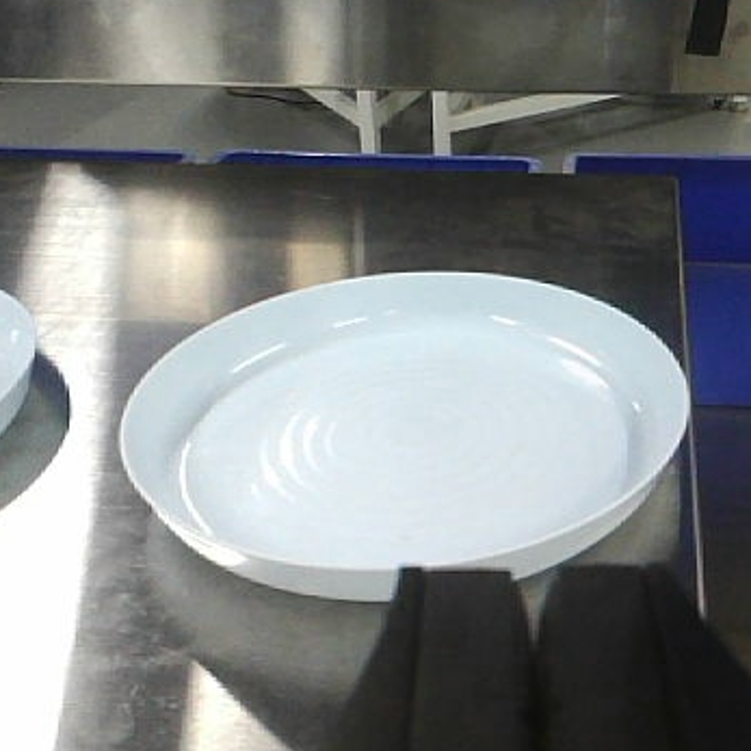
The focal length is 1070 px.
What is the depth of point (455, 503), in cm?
33.3
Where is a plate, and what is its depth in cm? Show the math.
Position in the image: (347, 431)
Endpoints: (131, 476), (685, 388)
Size in the image = sqrt((685 - 131)**2 + (476 - 388)**2) = 561 px
True size ~ 17.7 cm
Distance = focal length * true size / size in the image = 1070 * 17.7 / 561 = 33.8 cm
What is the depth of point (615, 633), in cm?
10.1
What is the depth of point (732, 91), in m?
0.565
